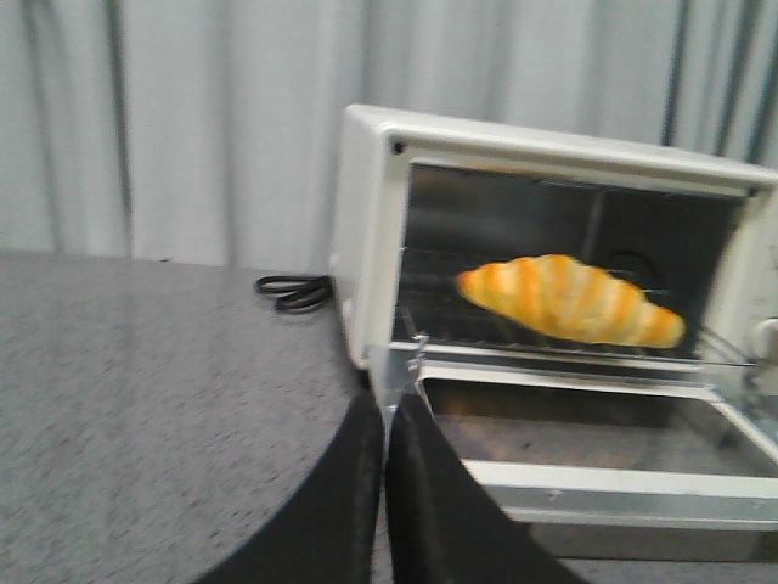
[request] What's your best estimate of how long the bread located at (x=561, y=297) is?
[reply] 147 mm or so.
